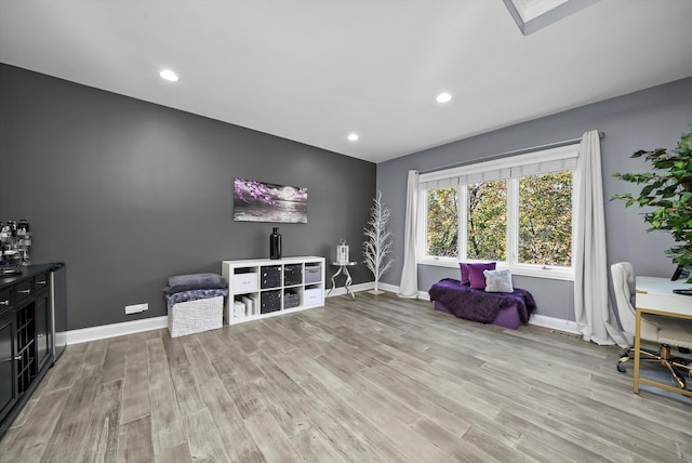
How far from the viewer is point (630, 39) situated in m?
2.01

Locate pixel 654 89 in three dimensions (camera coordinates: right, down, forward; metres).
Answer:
(3.18, -1.46, 2.65)

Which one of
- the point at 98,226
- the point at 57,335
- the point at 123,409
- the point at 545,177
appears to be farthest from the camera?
the point at 545,177

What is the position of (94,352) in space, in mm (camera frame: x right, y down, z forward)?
(-2392, 1147, 2451)

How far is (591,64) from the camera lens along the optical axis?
7.56ft

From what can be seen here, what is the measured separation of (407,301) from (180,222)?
144 inches

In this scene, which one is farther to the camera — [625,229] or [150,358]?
[625,229]

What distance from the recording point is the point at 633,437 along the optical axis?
1503 millimetres

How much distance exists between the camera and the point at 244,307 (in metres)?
3.43

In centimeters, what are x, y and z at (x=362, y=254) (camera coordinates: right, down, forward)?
(35, 49, 538)

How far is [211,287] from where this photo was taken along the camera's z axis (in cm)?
308

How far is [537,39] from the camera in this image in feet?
6.62

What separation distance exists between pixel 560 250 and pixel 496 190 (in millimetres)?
1147

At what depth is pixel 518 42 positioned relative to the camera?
205cm

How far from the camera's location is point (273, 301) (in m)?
3.64

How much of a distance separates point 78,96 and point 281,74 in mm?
2164

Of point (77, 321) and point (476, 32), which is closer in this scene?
point (476, 32)

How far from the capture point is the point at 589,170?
2.94m

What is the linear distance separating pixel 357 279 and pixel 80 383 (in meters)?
3.99

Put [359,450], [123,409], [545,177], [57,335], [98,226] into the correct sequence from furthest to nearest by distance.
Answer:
[545,177]
[98,226]
[57,335]
[123,409]
[359,450]

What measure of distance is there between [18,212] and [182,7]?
2.47 meters

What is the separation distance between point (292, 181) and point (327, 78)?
6.53 feet

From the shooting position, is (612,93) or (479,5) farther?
(612,93)
